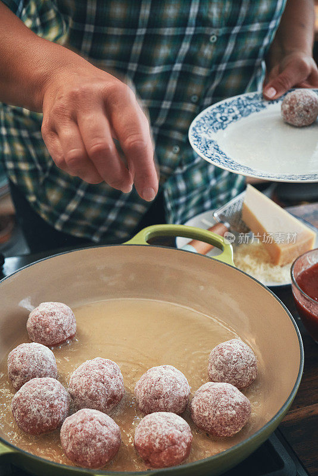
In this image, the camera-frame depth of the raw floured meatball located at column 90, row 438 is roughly 58 centimetres.
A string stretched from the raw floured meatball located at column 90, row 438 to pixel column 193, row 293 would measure 24 centimetres.
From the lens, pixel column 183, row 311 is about 75 centimetres away.
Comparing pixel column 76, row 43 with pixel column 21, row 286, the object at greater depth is pixel column 76, row 43.
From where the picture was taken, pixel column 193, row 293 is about 77 centimetres away.
